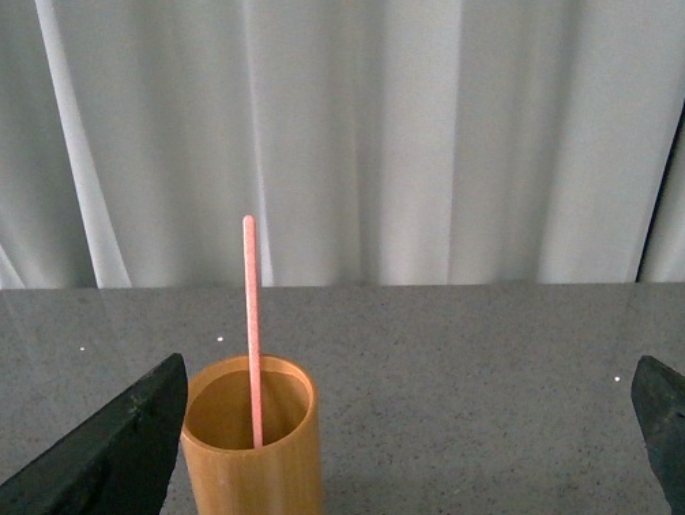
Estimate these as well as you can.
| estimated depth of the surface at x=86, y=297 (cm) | 63.7 |
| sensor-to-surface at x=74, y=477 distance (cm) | 6.9 |
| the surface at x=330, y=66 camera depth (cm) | 52.0 |
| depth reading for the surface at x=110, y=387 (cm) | 51.2 |
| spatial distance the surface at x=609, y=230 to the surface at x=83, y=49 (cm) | 57.6 |
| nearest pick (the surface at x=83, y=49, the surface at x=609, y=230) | surface at x=83, y=49 |
